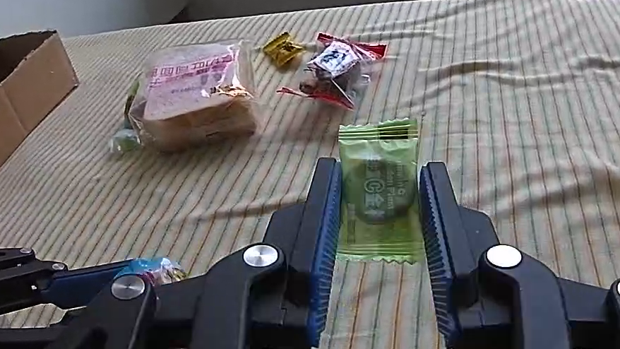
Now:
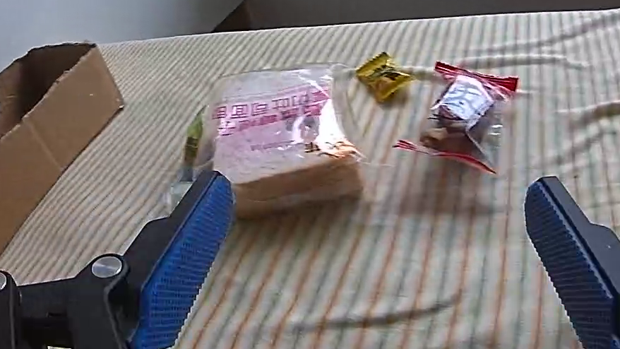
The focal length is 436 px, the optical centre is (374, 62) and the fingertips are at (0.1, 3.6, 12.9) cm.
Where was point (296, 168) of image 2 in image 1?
[203, 107]
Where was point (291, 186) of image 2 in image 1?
[199, 121]
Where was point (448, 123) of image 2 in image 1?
[318, 74]
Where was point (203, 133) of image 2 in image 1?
[138, 92]
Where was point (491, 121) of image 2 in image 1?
[359, 76]
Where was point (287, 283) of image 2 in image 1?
[193, 191]
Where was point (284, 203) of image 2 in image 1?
[195, 135]
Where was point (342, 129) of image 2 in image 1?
[241, 80]
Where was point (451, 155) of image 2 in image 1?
[322, 98]
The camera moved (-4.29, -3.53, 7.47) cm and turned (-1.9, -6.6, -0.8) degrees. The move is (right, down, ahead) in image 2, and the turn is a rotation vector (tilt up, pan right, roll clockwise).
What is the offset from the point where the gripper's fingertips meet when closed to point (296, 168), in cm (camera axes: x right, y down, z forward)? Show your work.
Match in image 1: (203, 107)
Lens distortion: small
With the camera's turn undone = (203, 107) rotated by (1.9, 6.6, 0.8) degrees = (259, 89)
Shift in y = 89 − 168 = -79 px
Pixels from centre = 89 − 62 = 27 px
Depth = (focal length × move down − pixels from centre × move ahead) / shift = (436 × (-3.53) − 27 × 7.47) / (-79) = (-1539.08 − 201.69) / (-79) = -1740.77 / (-79) = 22.0 cm
Right of the camera ≈ -4.1 cm
Down from the camera ≈ 5.5 cm
From the fingertips = (right, down, depth) − fingertips = (-4.1, 5.5, 22.0) − (0.1, 3.6, 12.9) = (-4.2, 1.9, 9.1) cm
Would the fingertips close on that exact spot? no
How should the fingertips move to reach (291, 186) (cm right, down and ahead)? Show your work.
Match in image 1: (199, 121)
Lens distortion: small
With the camera's turn undone = (199, 121) rotated by (1.9, 6.6, 0.8) degrees = (255, 102)
Shift in y = 102 − 186 = -84 px
Pixels from centre = 102 − 62 = 40 px
Depth = (focal length × move down − pixels from centre × move ahead) / shift = (436 × (-3.53) − 40 × 7.47) / (-84) = (-1539.08 − 298.8) / (-84) = -1837.88 / (-84) = 21.9 cm
Right of the camera ≈ -4.4 cm
Down from the camera ≈ 6.5 cm
From the fingertips = (right, down, depth) − fingertips = (-4.4, 6.5, 21.9) − (0.1, 3.6, 12.9) = (-4.5, 2.9, 9.0) cm
Would the fingertips close on that exact spot? no
